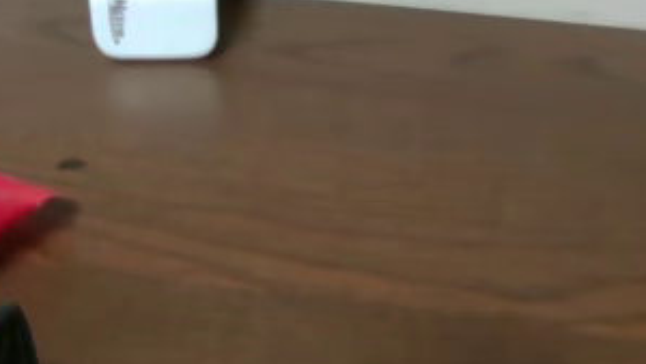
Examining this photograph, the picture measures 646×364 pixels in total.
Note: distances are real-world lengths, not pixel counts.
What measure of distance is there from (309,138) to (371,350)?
0.162 m

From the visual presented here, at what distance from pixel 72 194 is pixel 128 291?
83mm

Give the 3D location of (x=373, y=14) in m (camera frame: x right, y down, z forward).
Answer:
(0.043, -0.142, 0.577)

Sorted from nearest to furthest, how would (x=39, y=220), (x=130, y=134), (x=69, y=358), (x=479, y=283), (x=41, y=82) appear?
(x=69, y=358)
(x=479, y=283)
(x=39, y=220)
(x=130, y=134)
(x=41, y=82)

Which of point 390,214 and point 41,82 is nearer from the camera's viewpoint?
point 390,214

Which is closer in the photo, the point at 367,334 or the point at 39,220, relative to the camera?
the point at 367,334

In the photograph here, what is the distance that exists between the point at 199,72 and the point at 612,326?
0.318 m

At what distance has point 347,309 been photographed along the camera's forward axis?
0.322 m

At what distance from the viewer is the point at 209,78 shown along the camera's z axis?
488 millimetres

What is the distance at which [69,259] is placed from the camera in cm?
34.8

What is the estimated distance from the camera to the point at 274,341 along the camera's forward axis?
0.309 m

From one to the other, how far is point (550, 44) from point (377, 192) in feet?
0.789

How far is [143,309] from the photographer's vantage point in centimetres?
32.4

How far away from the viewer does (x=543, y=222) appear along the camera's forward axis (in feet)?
1.202

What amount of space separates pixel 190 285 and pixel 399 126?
0.173 meters

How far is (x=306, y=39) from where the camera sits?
0.535 metres

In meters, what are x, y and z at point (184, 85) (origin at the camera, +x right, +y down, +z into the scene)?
(-0.094, -0.066, 0.479)

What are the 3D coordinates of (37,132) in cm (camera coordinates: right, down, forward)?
(-17.1, -3.1, 43.3)

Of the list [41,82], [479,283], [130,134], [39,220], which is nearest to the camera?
[479,283]

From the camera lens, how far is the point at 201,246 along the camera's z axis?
1.166 feet

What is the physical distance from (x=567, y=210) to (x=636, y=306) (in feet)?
0.230

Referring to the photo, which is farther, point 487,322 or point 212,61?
point 212,61

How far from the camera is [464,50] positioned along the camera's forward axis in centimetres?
52.4
